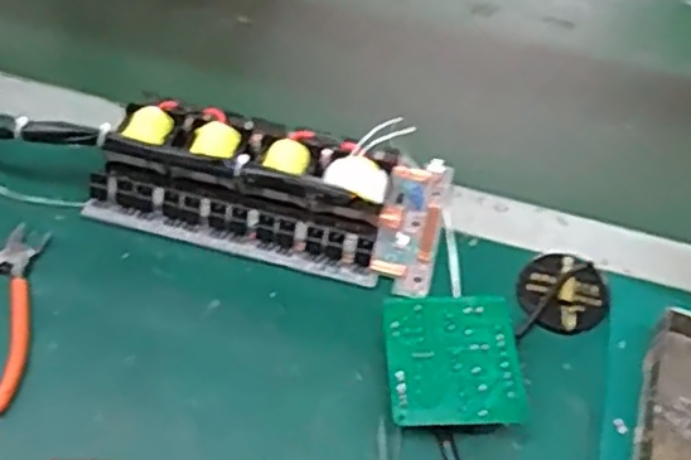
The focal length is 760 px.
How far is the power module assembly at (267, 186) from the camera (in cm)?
62.8
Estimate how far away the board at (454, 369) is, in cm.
54.4
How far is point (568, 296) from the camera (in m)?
0.583
